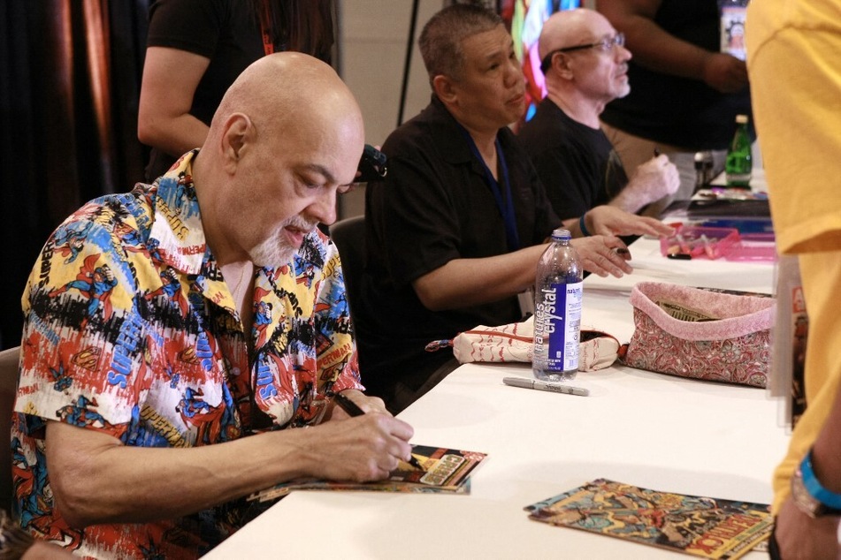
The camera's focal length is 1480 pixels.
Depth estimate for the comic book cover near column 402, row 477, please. 5.5 feet
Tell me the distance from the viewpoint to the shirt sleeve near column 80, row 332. 5.4 feet
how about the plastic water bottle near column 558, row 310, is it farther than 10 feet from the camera No
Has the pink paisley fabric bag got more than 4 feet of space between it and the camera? Yes
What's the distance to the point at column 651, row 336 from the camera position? 6.8 feet
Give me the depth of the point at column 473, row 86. 9.0 feet
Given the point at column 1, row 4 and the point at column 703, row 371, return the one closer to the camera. The point at column 703, row 371
